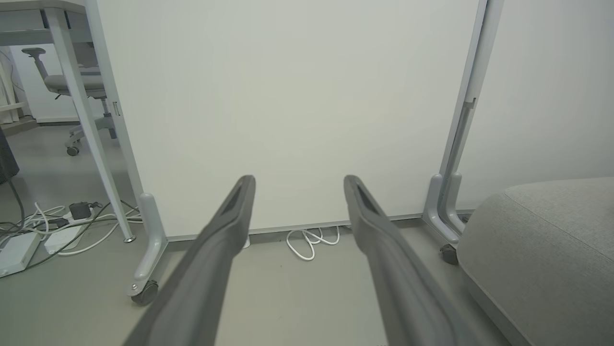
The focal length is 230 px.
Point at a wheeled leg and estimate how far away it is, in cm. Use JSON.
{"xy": [141, 291], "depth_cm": 60.1}
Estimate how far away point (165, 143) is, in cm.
64.4
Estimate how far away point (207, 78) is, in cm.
59.5
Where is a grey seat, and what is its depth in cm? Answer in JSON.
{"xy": [536, 245], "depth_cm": 42.1}
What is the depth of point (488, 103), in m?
0.74
